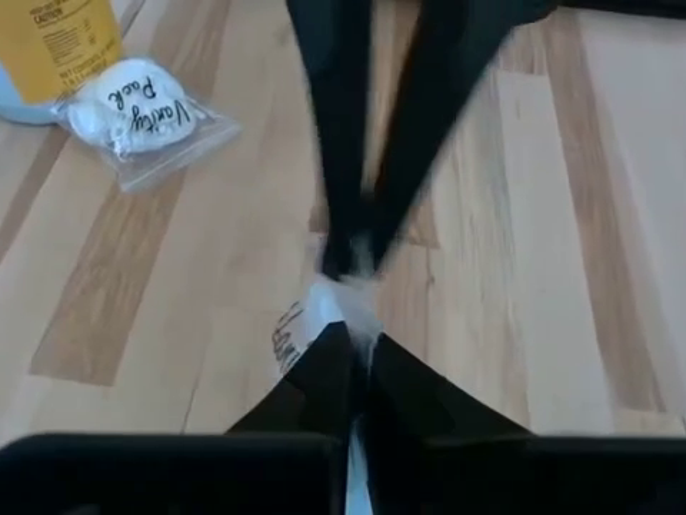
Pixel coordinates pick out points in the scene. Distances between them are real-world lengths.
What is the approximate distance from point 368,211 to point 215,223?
8.63 inches

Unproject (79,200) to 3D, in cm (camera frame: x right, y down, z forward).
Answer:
(-17.1, -3.7, 28.7)

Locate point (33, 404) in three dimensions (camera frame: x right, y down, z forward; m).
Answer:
(-0.158, 0.075, 0.223)

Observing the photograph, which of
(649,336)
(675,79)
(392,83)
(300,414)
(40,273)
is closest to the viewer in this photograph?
(300,414)

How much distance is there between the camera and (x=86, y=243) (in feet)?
0.894

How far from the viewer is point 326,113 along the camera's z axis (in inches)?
3.32

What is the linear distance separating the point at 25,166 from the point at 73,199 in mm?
48

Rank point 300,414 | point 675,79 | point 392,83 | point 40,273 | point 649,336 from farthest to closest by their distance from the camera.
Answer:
point 675,79 > point 392,83 > point 649,336 > point 40,273 > point 300,414

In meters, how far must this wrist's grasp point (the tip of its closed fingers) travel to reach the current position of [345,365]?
0.029

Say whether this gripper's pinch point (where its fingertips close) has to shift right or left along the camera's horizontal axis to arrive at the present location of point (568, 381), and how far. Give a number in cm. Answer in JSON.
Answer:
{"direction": "right", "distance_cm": 12.1}

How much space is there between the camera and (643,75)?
0.410 meters

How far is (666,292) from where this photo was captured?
0.983ft

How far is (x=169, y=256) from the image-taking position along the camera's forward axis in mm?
275

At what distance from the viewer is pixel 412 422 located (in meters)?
0.064

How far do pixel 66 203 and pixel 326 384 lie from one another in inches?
11.06

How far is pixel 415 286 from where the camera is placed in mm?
283

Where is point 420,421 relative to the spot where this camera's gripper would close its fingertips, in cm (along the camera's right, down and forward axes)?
(0.9, 0.3, -4.6)

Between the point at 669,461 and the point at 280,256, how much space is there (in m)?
0.255

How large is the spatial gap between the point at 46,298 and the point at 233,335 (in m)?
0.111

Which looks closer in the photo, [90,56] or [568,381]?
[568,381]

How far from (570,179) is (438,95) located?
0.972ft

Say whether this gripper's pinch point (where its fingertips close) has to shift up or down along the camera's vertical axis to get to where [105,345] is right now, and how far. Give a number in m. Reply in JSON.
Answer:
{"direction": "down", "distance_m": 0.029}

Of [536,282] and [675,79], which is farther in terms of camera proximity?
[675,79]

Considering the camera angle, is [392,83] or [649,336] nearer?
[649,336]

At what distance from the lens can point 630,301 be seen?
0.294 metres

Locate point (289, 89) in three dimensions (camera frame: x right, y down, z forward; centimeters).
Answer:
(-4.2, -13.1, 35.9)

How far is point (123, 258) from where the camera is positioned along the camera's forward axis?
0.270 meters
